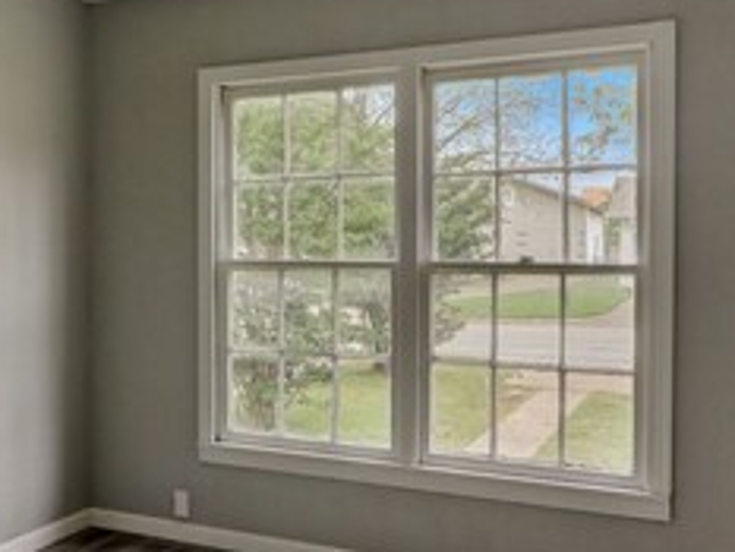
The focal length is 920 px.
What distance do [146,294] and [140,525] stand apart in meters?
1.13

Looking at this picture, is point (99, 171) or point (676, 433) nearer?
point (676, 433)

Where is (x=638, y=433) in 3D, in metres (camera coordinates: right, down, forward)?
(0.98, 0.59, 3.68)

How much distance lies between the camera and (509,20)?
377cm

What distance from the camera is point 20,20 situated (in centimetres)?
395

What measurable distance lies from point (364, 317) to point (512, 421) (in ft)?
2.48

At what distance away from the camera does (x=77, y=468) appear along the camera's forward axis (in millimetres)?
4351

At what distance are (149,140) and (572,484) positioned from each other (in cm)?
241

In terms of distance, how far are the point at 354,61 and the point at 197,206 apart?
3.26 ft

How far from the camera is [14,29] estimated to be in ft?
12.8

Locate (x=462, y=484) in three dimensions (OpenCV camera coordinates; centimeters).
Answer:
(35, 85, 384)

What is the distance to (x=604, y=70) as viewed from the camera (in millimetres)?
3740

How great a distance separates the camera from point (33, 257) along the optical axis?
4052 millimetres

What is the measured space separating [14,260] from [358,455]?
69.4 inches

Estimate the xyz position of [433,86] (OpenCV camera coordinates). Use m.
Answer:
(0.25, -0.79, 3.94)

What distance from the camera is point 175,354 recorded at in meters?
4.29

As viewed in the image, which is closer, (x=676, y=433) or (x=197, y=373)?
(x=676, y=433)

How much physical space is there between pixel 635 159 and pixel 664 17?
521 mm

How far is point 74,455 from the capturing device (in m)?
4.33

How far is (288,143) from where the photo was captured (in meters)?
4.21
